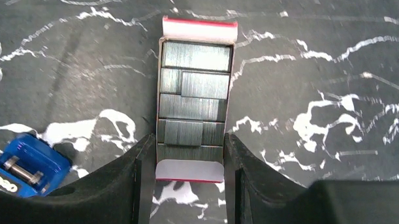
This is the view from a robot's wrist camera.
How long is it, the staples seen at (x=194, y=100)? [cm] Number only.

2.8

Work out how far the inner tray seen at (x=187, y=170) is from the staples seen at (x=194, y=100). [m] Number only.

0.037

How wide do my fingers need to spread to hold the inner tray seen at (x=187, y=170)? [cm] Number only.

3.5

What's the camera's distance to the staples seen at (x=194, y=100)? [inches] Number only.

5.5

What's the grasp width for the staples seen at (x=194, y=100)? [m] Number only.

0.010

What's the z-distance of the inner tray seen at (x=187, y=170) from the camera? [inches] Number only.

5.8

